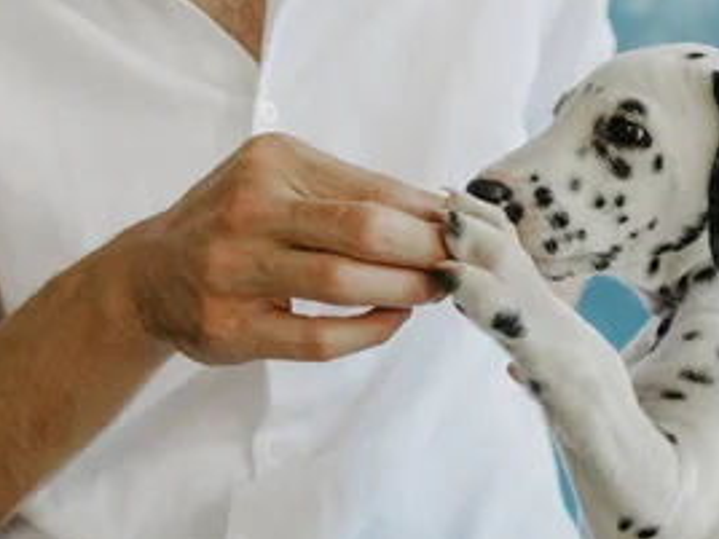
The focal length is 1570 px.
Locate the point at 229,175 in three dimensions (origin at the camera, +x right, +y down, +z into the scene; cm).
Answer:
(-7, -5, 84)

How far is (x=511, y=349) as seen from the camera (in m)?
0.72

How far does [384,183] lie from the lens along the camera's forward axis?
0.80 m

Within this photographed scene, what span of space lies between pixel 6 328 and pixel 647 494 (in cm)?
49

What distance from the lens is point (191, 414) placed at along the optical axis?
1.16 metres

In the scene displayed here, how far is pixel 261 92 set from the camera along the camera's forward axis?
3.71 ft

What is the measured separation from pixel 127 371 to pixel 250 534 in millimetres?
185

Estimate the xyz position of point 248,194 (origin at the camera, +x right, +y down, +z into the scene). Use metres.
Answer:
(-0.06, -0.04, 0.82)

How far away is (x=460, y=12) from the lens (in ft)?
4.03

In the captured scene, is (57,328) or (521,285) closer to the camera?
(521,285)

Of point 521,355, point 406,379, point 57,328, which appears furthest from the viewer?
point 406,379

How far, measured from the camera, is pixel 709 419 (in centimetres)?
77

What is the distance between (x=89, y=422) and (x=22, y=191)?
22cm

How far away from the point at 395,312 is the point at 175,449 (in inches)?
15.0

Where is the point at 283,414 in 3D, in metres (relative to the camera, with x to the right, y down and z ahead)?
(-0.05, 0.10, 1.14)

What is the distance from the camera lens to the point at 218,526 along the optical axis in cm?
114

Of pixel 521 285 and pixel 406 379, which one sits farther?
pixel 406 379

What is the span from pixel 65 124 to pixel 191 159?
0.10 m

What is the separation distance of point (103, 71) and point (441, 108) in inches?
10.0

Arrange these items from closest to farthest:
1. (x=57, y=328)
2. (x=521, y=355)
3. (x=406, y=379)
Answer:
(x=521, y=355), (x=57, y=328), (x=406, y=379)

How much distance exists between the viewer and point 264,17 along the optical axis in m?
1.19

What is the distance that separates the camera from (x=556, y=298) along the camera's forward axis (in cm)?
72

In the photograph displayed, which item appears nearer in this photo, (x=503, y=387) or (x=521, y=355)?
(x=521, y=355)
